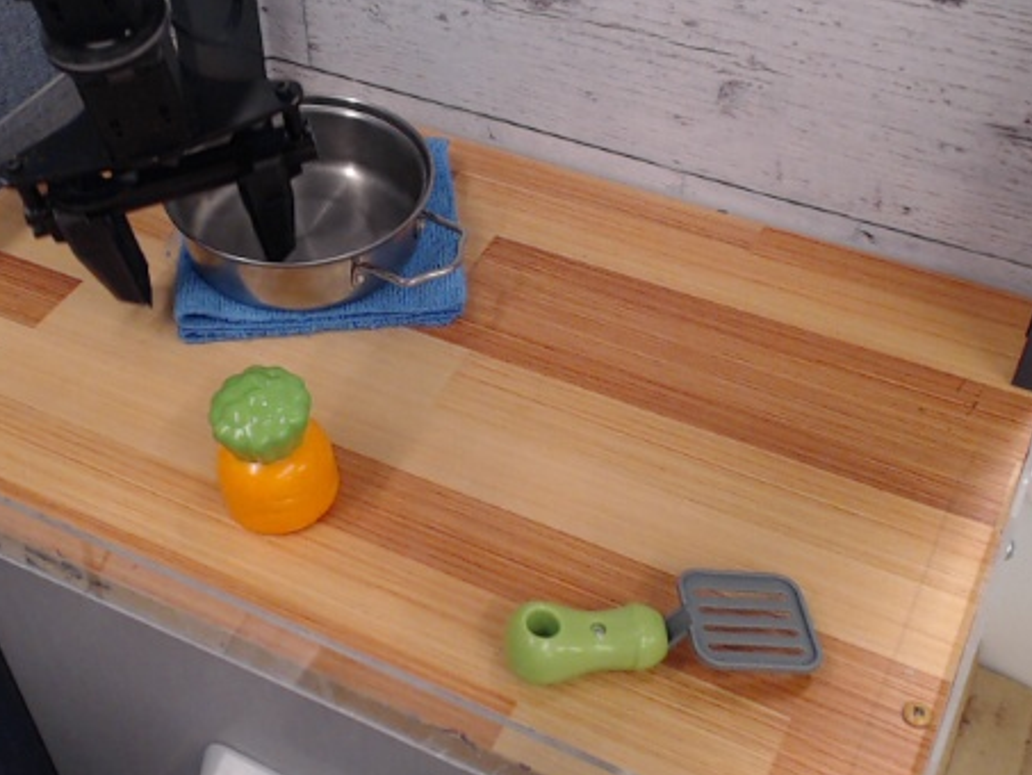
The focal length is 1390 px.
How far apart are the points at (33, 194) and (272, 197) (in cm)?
7.9
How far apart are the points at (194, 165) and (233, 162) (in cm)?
1.3
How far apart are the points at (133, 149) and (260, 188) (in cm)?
4.5
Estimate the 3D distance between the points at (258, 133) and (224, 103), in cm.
1.5
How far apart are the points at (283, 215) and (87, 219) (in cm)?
6.6
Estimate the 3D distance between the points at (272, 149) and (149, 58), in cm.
6.1
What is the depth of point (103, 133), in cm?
44.0
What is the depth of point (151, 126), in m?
0.442
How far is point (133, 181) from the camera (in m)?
0.471
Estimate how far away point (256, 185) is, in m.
0.469
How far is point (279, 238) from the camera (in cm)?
49.2
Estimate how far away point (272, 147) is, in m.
0.466
